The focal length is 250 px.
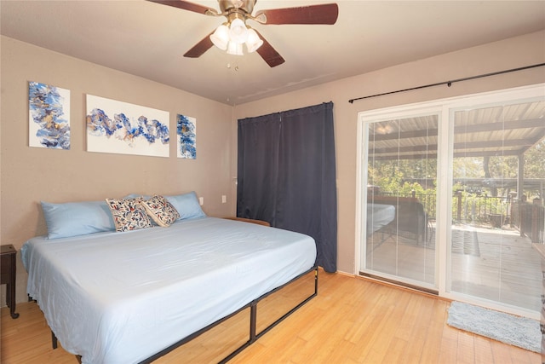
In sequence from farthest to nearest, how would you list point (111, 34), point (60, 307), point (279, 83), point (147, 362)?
point (279, 83), point (111, 34), point (60, 307), point (147, 362)

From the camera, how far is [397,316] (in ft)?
7.31

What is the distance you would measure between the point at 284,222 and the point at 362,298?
1.49m

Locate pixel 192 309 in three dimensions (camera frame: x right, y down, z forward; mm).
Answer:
(-457, 729, 1410)

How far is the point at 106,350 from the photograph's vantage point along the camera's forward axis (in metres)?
1.08

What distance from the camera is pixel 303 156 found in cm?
352

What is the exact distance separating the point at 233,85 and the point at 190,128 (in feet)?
3.08

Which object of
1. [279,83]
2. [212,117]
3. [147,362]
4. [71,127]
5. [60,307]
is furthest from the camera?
[212,117]

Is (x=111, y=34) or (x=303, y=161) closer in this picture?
(x=111, y=34)

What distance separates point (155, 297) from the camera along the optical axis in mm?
1253

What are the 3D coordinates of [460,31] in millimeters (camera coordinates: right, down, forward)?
(1641, -1318, 2146)

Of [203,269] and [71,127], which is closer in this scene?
[203,269]

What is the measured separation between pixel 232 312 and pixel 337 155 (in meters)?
2.34

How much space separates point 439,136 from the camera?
8.61 ft

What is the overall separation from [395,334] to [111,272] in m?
2.13

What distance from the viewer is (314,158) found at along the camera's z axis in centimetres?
342

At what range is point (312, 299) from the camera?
2535mm

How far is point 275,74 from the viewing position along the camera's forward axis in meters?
3.06

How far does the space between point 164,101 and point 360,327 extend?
11.6 feet

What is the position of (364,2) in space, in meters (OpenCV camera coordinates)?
(0.68, -1.33, 1.82)

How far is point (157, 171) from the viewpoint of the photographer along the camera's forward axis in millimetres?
3369

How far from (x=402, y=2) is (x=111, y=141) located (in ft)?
10.5

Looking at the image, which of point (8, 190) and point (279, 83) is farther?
point (279, 83)
